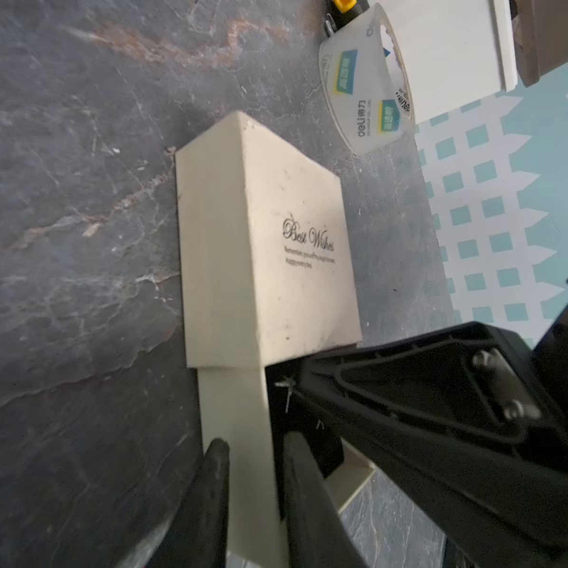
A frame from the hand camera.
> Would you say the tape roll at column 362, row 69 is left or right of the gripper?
Right
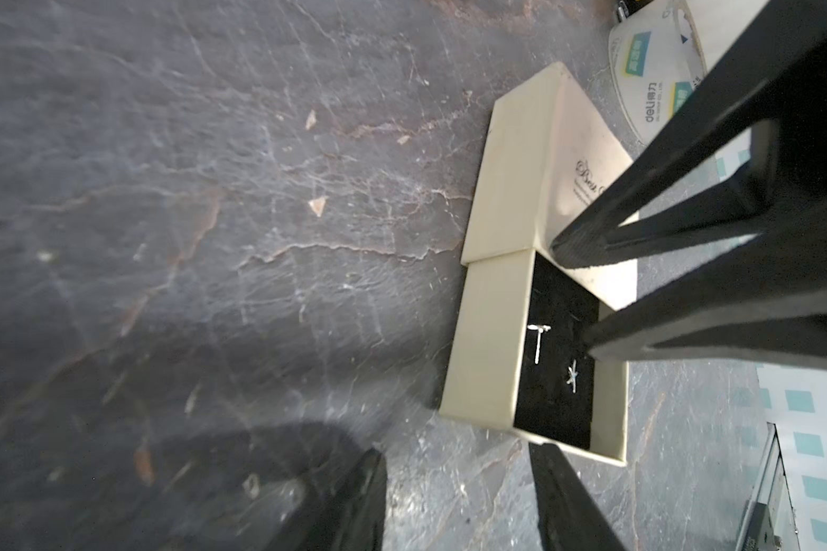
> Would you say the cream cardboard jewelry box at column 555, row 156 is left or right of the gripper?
Right
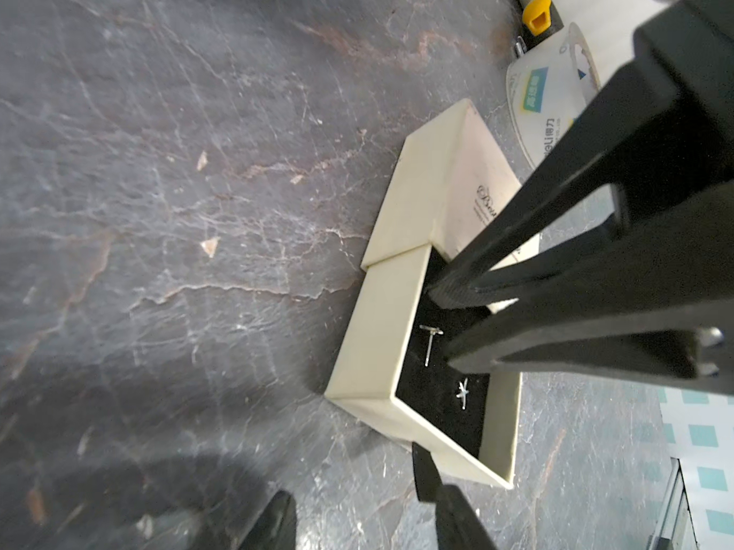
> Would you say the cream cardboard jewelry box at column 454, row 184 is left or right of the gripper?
Right
